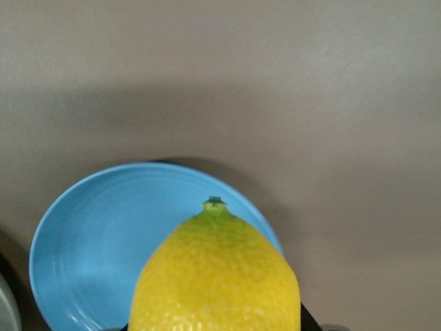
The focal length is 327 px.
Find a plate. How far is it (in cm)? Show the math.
Position in the image: (96, 258)
Edge pixels: (30, 284), (238, 192)
Apparent span = √((238 − 30)² + (284 − 192)²) = 227 px
Physical span ≈ 17.7 cm
Distance from the camera = focal length × physical span ÷ apparent span = 327 × 17.7 ÷ 227 = 25.5 cm
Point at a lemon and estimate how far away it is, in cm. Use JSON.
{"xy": [215, 305], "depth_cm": 9.7}
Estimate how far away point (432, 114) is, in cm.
24.4
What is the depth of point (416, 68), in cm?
23.5
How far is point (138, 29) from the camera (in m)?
0.23
